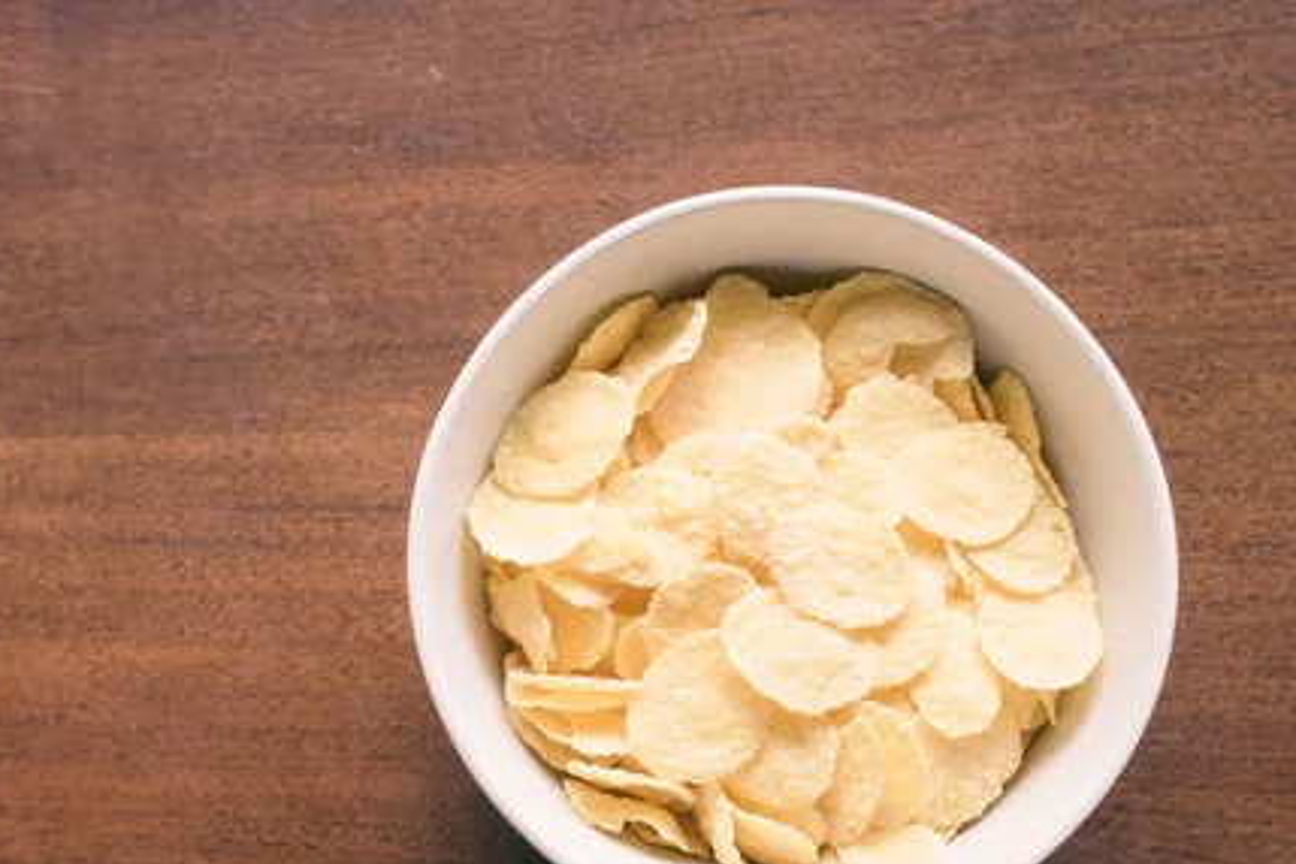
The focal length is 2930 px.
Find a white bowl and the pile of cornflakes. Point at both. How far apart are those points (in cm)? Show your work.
White bowl: pixel (1073, 448), depth ≈ 54.7 cm
Pile of cornflakes: pixel (786, 581), depth ≈ 53.8 cm
Difference in the image plane ≈ 6.0 cm
Depth difference = 54.7 − 53.8 = 0.9 cm
Distance = √(difference in the image plane² + depth difference²) = √(6.0² + 0.9²) = 6.1 cm
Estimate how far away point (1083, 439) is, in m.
0.544
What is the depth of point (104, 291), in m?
0.615
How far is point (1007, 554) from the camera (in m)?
0.544
